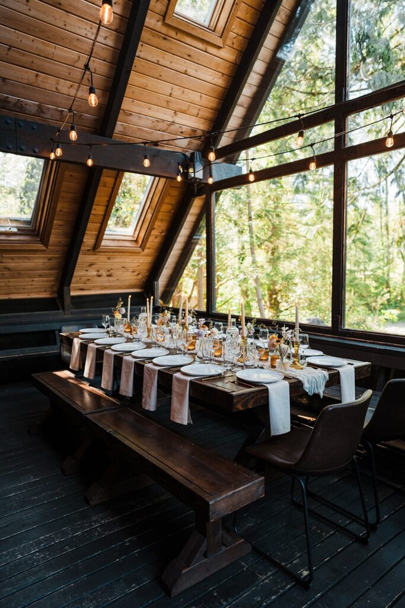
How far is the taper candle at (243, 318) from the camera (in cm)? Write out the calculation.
Edges: (242, 302), (244, 339)
Real size ~ 23.7 cm
Size in the image = sqrt((244 - 242)**2 + (339 - 302)**2) = 37 px
Focal length ~ 410 px
Depth = focal length * real size / size in the image = 410 * 23.7 / 37 = 262.6 cm
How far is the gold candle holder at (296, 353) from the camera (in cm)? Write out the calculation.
Edges: (298, 341), (295, 369)
Real size ~ 17.3 cm
Size in the image = sqrt((298 - 295)**2 + (369 - 341)**2) = 28 px
Depth = focal length * real size / size in the image = 410 * 17.3 / 28 = 253.3 cm
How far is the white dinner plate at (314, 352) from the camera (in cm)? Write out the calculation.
Edges: (303, 354), (322, 351)
Real size ~ 13.8 cm
Size in the image = sqrt((322 - 303)**2 + (354 - 351)**2) = 19 px
Depth = focal length * real size / size in the image = 410 * 13.8 / 19 = 297.8 cm
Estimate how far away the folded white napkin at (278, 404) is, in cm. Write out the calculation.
Edges: (277, 382), (281, 434)
Real size ~ 28.2 cm
Size in the image = sqrt((281 - 277)**2 + (434 - 382)**2) = 52 px
Depth = focal length * real size / size in the image = 410 * 28.2 / 52 = 222.3 cm
